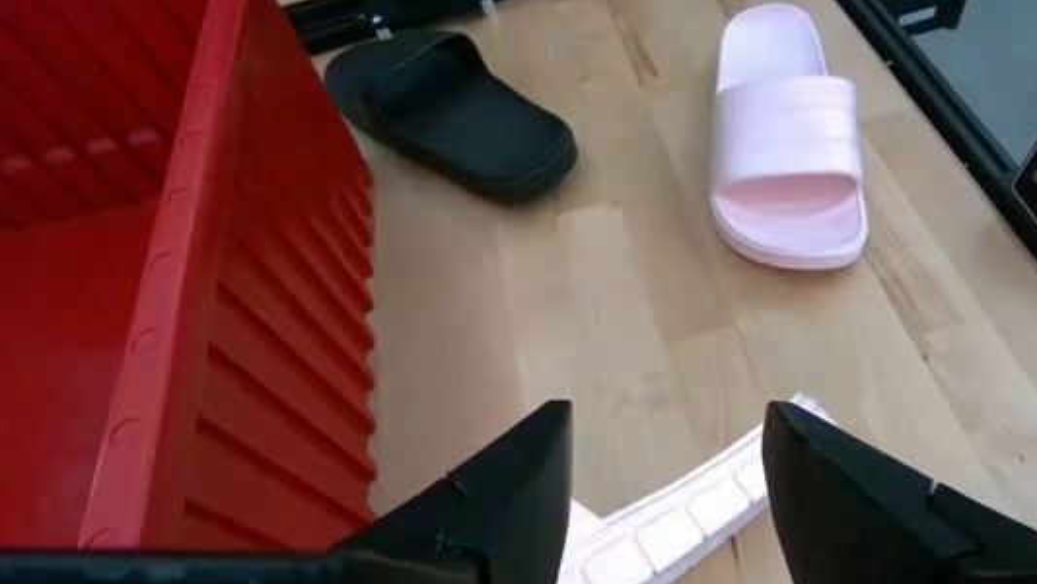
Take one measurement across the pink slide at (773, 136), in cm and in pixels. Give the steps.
Actual size ≈ 9.1 cm
Edge pixels: (715, 136), (857, 136)
Size in pixels = 857 - 715 = 142 px
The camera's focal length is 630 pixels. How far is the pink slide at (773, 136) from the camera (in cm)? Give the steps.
Distance = focal length × actual size / size in pixels = 630 × 9.1 / 142 = 40.4 cm
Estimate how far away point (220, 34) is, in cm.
29.8
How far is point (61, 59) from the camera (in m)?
0.434
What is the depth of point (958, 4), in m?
0.746
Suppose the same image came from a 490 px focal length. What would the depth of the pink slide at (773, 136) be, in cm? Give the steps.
Distance = focal length × actual size / size in pixels = 490 × 9.1 / 142 = 31.4 cm
